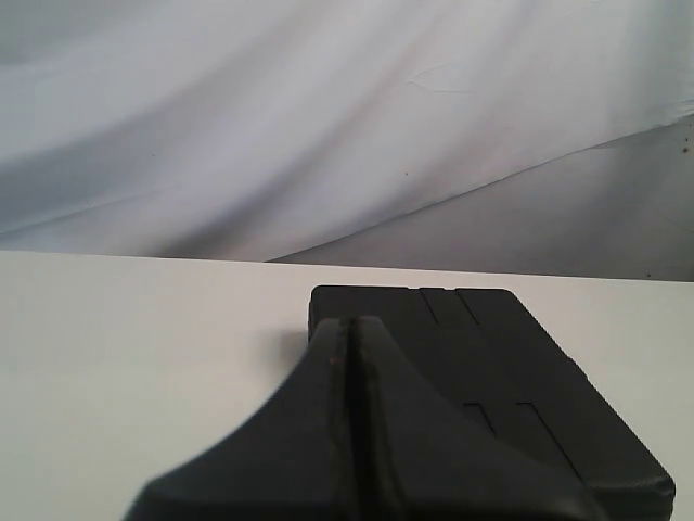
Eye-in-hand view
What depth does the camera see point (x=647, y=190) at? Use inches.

41.2

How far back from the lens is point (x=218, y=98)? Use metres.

0.833

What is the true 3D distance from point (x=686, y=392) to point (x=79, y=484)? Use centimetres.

52.1

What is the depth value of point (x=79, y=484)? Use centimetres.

36.0

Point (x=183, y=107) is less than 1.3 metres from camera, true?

yes

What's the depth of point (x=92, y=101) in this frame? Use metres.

0.805

